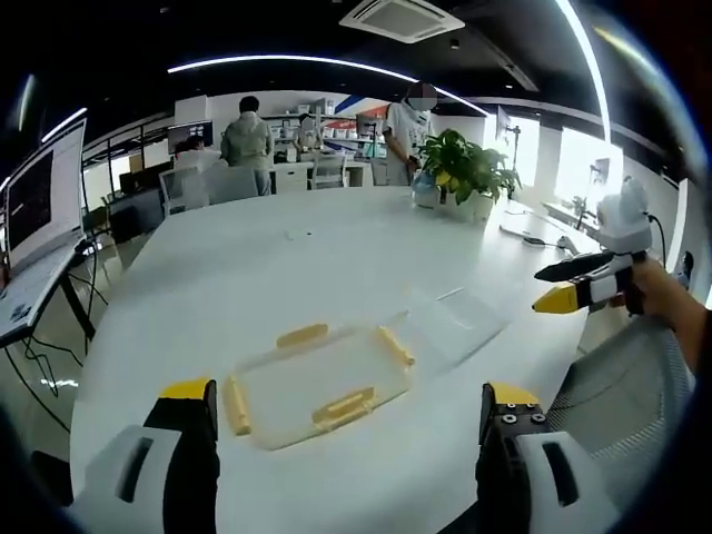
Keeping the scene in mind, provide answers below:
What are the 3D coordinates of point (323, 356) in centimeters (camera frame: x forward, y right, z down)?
(25.9, -3.4, 9.4)

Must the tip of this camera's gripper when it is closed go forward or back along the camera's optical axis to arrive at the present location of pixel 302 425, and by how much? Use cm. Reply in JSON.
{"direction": "forward", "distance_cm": 5.8}

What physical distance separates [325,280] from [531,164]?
5.68 metres

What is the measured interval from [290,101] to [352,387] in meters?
6.18

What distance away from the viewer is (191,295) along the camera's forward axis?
34.2 centimetres

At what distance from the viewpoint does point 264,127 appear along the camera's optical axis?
2.20 metres

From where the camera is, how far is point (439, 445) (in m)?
0.16

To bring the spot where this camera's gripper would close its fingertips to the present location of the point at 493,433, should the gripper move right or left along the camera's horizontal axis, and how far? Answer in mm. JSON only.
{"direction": "right", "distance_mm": 56}

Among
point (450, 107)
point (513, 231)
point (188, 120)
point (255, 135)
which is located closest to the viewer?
point (513, 231)

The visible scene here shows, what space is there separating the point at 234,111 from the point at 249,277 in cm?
553.6

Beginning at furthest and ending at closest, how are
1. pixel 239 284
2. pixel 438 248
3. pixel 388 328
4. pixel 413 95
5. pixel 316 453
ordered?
pixel 413 95
pixel 438 248
pixel 239 284
pixel 388 328
pixel 316 453

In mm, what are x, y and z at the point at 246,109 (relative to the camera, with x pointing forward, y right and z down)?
(2039, -1238, -1933)

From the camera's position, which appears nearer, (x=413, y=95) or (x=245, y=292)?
(x=245, y=292)

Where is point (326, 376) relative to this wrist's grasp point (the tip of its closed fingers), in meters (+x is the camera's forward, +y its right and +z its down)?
(0.111, -0.025, 0.058)

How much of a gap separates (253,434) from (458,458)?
0.19m

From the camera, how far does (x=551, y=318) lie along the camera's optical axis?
1.032 ft

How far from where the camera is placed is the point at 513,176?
2.227 feet

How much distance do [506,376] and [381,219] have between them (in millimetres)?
595

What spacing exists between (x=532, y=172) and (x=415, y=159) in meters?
4.30

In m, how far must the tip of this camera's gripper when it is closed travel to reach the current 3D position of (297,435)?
0.12

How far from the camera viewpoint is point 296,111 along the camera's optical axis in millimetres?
4607

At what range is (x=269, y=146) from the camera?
7.872ft

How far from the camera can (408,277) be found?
0.42 metres

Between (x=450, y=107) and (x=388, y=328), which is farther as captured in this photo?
(x=450, y=107)

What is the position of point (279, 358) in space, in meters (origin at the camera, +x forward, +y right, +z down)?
(0.251, -0.084, 0.097)

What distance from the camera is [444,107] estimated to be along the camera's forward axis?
4.90m

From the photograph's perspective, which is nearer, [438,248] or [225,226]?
[438,248]
